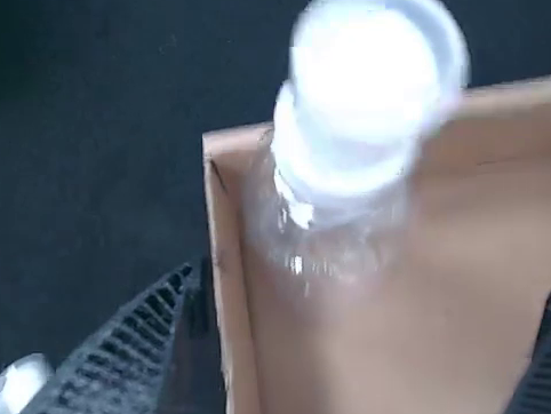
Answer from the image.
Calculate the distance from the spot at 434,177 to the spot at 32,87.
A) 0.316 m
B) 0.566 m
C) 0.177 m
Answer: C
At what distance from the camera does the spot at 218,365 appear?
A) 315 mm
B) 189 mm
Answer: B
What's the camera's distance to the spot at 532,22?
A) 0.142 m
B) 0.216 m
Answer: B
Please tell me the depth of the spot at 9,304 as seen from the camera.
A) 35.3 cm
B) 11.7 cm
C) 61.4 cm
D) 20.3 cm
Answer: D
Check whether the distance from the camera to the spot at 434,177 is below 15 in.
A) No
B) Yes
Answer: B
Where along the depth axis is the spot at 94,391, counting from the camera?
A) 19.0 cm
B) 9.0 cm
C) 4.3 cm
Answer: B
